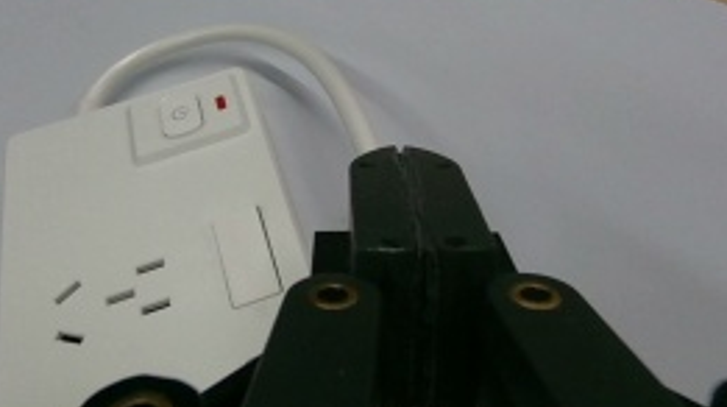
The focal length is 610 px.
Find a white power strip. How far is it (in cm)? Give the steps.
Pixel: (154, 263)
Edge pixels: (0, 320), (293, 222)
Apparent size = √((293 - 0)² + (320 - 222)²) = 309 px
True size ≈ 8.3 cm
Distance from the camera = focal length × true size / apparent size = 610 × 8.3 / 309 = 16.4 cm
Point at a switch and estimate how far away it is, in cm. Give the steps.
Pixel: (238, 227)
Edge pixels: (221, 261), (269, 249)
Apparent size = √((269 - 221)² + (261 - 249)²) = 49 px
True size ≈ 1.4 cm
Distance from the camera = focal length × true size / apparent size = 610 × 1.4 / 49 = 17.4 cm
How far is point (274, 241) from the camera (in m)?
0.168
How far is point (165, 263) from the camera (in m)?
0.167
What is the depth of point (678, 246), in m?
0.181
